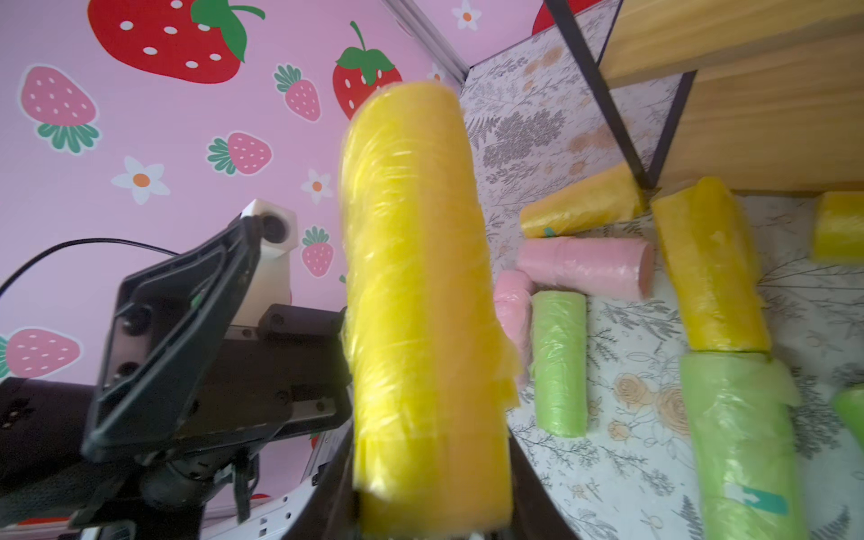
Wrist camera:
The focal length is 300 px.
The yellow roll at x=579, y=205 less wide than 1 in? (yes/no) no
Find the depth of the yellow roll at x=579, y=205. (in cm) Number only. 35.5
